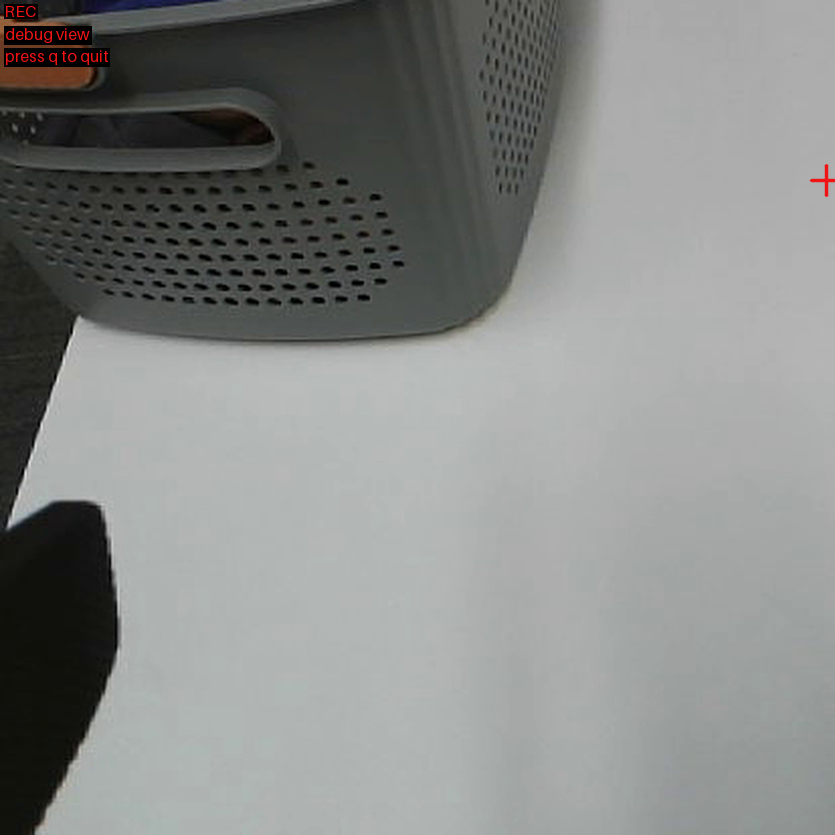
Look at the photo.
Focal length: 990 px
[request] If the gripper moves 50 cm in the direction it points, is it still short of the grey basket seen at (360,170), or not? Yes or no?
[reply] No
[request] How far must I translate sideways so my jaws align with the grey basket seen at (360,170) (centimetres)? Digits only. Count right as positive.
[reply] -4.8
